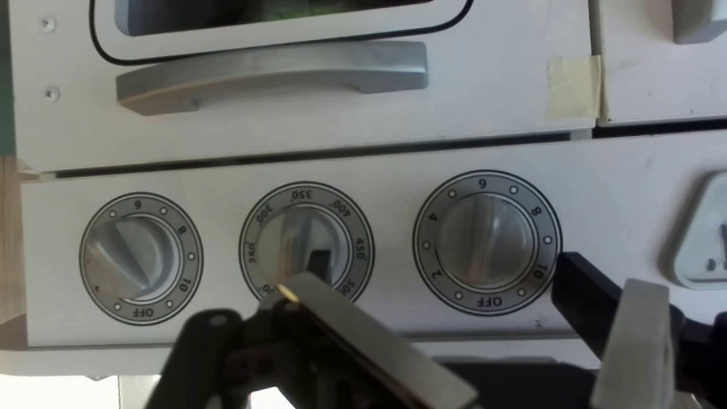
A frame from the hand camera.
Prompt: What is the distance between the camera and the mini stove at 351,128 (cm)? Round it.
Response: 17 centimeters

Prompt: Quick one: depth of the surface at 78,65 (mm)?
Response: 180 millimeters

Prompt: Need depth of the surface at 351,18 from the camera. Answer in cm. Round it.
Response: 17 centimeters

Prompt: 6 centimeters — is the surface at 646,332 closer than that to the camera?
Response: No

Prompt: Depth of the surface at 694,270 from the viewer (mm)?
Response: 152 millimeters

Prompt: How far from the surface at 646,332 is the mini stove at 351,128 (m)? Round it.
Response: 0.12 meters

